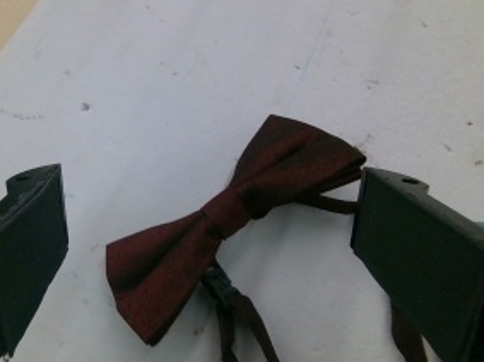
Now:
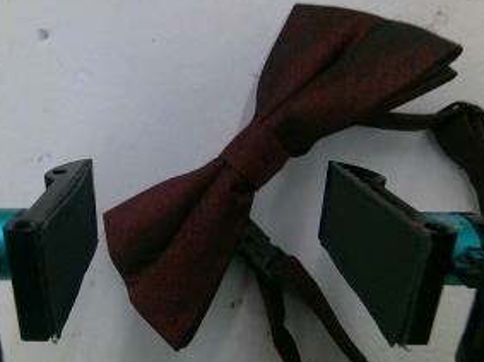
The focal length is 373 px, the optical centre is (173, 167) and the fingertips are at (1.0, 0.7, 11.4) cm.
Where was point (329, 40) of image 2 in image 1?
[287, 141]
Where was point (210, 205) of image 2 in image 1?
[189, 241]
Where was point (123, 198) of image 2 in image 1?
[124, 235]
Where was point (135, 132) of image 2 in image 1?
[142, 188]
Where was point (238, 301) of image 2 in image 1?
[200, 329]
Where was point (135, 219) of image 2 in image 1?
[131, 250]
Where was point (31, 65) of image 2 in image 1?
[71, 128]
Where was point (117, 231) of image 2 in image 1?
[115, 258]
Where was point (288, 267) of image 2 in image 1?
[243, 303]
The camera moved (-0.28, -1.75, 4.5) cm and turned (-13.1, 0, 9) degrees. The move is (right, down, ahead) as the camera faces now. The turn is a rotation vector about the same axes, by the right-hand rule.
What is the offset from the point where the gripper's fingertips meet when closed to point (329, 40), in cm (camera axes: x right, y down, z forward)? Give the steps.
Match in image 1: (287, 141)
Lens distortion: small
Corrected for the turn = (287, 141) rotated by (13.1, 0, -9) degrees = (280, 34)
Disparity in x = 280 - 329 = -49 px
Pixels from centre = 280 - 173 = 107 px
Depth = (focal length × move right - pixels from centre × move ahead) / disparity = (373 × (-0.28) - 107 × 4.5) / (-49) = (-104.44 - 481.5) / (-49) = -585.94 / (-49) = 12.0 cm
Right of the camera = (x - centre x) × depth / focal length = (329 - 173) × 12.0 / 373 = 5.0 cm
Down from the camera = (y - centre y) × depth / focal length = (40 - 167) × 12.0 / 373 = -4.1 cm
From the fingertips = (right, down, depth) - fingertips = (5.0, -4.1, 12.0) - (1.0, 0.7, 11.4) = (4.0, -4.8, 0.6) cm
Between the fingers? no
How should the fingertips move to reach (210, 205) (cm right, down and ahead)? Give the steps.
Match in image 1: (189, 241)
Lens distortion: small
Corrected for the turn = (189, 241) rotated by (13.1, 0, -9) degrees = (193, 152)
Disparity in y = 152 - 205 = -53 px
Pixels from centre = 152 - 167 = -15 px
Depth = (focal length × move down - pixels from centre × move ahead) / disparity = (373 × (-1.75) - (-15) × 4.5) / (-53) = (-652.75 - (-67.5)) / (-53) = -585.25 / (-53) = 11.0 cm
Right of the camera = (x - centre x) × depth / focal length = (210 - 173) × 11.0 / 373 = 1.1 cm
Down from the camera = (y - centre y) × depth / focal length = (205 - 167) × 11.0 / 373 = 1.1 cm
From the fingertips = (right, down, depth) - fingertips = (1.1, 1.1, 11.0) - (1.0, 0.7, 11.4) = (0.1, 0.4, -0.4) cm
Between the fingers? yes
